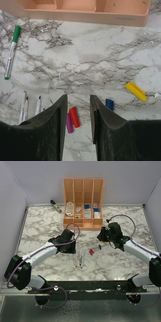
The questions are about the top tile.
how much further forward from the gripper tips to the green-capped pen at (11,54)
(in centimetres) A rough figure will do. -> ~19cm
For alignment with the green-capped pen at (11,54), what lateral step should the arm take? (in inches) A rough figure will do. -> left by 7in
